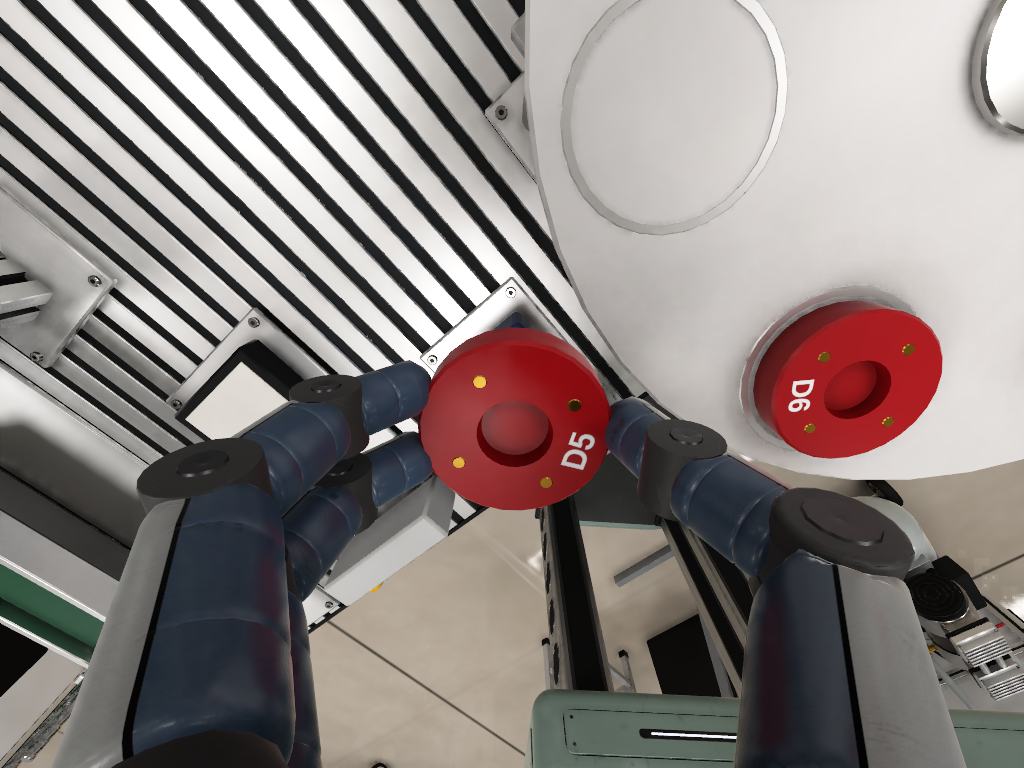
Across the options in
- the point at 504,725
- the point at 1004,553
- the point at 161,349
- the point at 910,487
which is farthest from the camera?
the point at 504,725

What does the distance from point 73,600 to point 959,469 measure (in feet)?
2.025

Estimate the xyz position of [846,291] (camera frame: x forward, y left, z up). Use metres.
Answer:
(0.145, -0.114, 0.031)

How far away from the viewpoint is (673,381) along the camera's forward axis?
0.160 m

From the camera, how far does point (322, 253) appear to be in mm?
382

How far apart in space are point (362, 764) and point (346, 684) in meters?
0.644

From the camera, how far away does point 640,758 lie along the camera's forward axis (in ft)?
1.229

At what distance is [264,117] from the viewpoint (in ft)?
1.118

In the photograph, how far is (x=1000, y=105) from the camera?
0.398ft

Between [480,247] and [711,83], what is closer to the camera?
[711,83]

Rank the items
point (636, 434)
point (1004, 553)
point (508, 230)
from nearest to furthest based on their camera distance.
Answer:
point (636, 434) < point (508, 230) < point (1004, 553)

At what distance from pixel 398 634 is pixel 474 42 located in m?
2.046

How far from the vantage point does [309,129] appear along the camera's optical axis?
348 millimetres

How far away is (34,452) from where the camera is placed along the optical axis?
1.501 ft

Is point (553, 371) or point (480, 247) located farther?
point (480, 247)

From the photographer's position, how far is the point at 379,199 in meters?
0.365

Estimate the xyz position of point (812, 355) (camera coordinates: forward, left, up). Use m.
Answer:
(0.141, -0.099, 0.009)

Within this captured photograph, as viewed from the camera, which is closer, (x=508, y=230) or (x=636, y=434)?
(x=636, y=434)

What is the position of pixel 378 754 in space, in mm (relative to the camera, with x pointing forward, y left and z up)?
(2169, 677, -1878)

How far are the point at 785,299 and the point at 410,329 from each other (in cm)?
33.0

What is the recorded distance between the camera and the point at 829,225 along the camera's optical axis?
0.452 ft

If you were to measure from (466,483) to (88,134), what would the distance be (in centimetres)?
45.6

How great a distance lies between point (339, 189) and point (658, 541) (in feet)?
5.323
